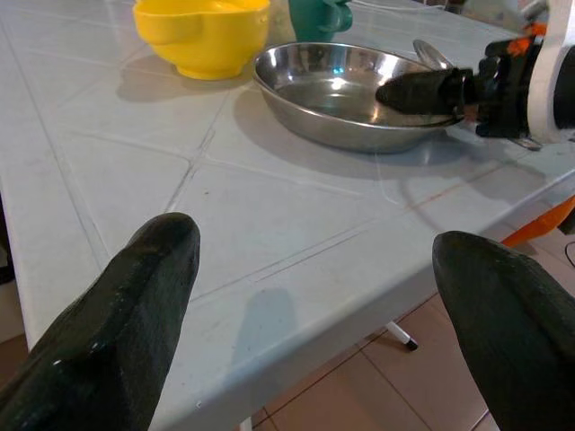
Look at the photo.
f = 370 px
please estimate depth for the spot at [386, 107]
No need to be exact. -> ~12 inches
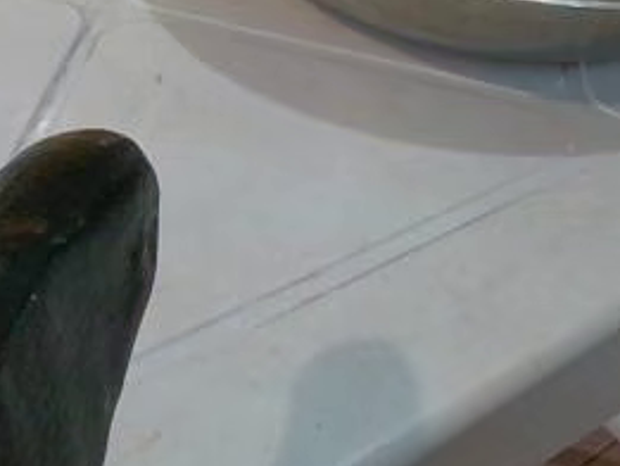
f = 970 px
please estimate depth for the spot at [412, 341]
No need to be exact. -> ~7 inches
